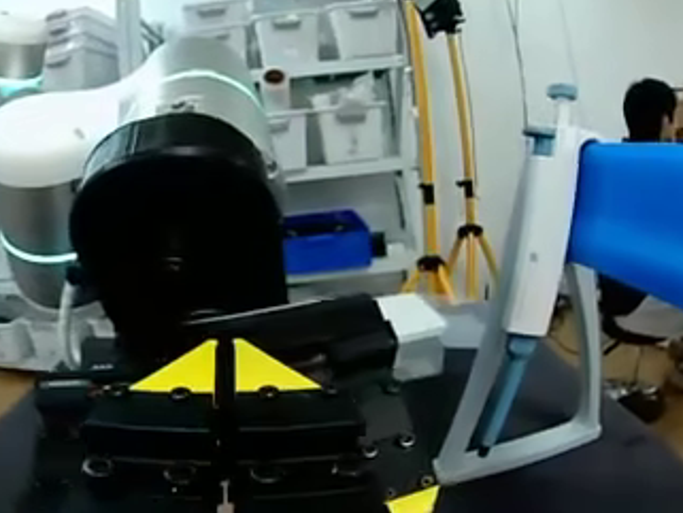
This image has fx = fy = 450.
Find how much deeper the point at (607, 181) is than the point at (126, 164) in this image. Roughly 10.6 centimeters.
The point at (381, 424): more than 31 centimeters from the lens or not? No.
Compare the depth of the point at (67, 431) and the point at (26, 179). Which is farther? The point at (26, 179).
between the point at (418, 237) and the point at (115, 43) which is further from camera The point at (418, 237).
The point at (126, 164) is how far from the point at (418, 237)? Roughly 223.5 centimeters.
What is the distance between the point at (67, 431) and the point at (26, 179), measured point to point? Roughly 17.4 centimeters.
